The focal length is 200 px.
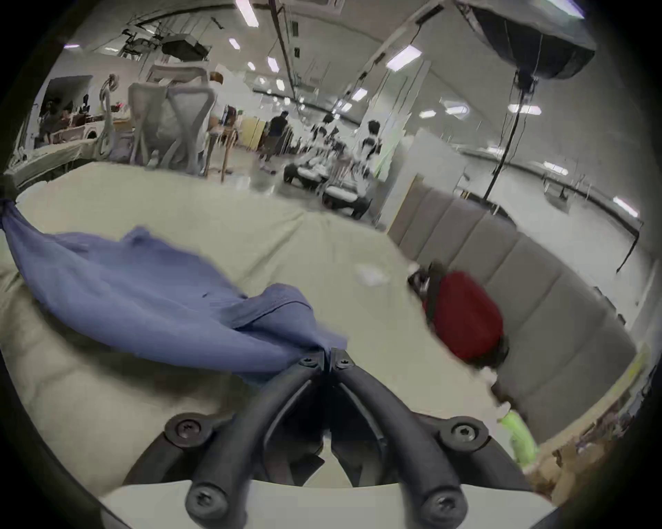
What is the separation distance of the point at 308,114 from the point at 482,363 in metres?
7.675

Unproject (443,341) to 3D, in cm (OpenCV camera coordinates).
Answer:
(27.9, 19.0, 41.2)

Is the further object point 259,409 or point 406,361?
point 406,361

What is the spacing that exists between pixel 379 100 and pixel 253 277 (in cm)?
625.6

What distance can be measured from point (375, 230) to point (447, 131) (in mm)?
7325

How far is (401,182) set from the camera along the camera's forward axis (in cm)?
267.9

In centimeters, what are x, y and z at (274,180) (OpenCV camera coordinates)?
(-100.6, -150.5, 322.7)

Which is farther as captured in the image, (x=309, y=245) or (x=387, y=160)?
(x=387, y=160)

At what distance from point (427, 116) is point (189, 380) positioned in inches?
306.04

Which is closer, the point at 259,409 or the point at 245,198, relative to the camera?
the point at 259,409

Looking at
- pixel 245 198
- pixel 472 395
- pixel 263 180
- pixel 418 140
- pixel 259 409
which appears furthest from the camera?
pixel 263 180

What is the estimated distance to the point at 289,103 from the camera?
5156mm

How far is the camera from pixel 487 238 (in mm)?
462

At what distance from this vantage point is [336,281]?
1.544 feet

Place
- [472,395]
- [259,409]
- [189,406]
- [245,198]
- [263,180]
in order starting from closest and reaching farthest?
[259,409] → [189,406] → [472,395] → [245,198] → [263,180]

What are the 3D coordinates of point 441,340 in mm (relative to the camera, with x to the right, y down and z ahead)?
(275, 190, 418)

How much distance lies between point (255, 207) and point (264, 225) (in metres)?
0.158

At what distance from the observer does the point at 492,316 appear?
34.0 centimetres

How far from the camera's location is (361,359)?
0.996ft

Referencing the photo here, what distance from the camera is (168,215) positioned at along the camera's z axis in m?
0.413

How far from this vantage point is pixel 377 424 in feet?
0.171

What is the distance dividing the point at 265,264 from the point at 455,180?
329.5cm

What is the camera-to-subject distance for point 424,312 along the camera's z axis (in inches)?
19.20
